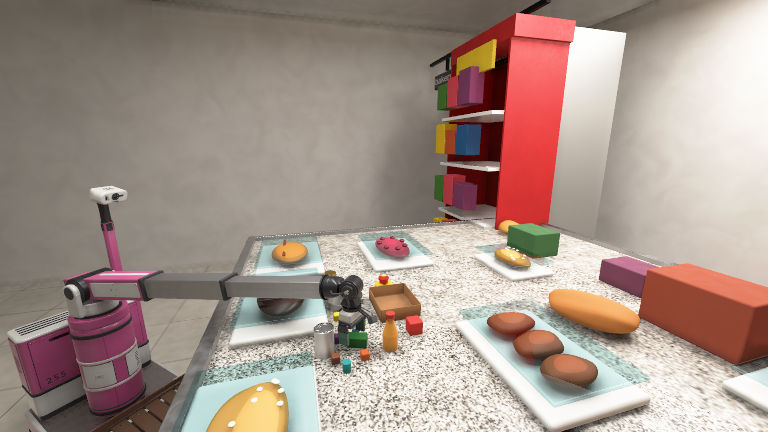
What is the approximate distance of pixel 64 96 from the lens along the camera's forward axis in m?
3.336

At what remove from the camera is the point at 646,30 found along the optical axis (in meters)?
3.498

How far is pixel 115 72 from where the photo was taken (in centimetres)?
341.3

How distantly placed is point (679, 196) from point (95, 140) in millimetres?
6441

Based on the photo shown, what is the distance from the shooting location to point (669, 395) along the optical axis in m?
0.909

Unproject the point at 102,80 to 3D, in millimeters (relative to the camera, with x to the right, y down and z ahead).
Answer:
(-3088, -1486, 3396)

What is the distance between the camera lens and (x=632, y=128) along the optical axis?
3.710 meters

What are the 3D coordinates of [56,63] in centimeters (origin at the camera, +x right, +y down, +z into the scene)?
(-344.9, -160.6, 326.1)

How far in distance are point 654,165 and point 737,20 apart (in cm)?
139.6

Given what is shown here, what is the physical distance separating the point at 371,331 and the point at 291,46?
3.814m

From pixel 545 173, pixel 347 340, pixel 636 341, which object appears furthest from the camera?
pixel 545 173

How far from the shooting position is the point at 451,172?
135.33 inches

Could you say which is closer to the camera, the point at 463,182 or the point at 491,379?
the point at 491,379

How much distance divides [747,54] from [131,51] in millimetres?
6055

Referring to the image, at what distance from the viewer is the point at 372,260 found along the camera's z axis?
1889 millimetres

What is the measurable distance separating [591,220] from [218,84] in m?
4.458

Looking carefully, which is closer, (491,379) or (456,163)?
(491,379)

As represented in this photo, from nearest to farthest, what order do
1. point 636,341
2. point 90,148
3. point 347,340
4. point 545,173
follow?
1. point 347,340
2. point 636,341
3. point 545,173
4. point 90,148

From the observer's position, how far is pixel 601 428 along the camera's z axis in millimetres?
805

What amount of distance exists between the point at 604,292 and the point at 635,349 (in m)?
0.477

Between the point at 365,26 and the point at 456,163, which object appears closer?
the point at 456,163

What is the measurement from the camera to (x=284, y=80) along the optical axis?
389.4cm

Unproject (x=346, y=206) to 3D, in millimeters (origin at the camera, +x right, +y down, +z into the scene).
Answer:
(-541, -137, 4469)
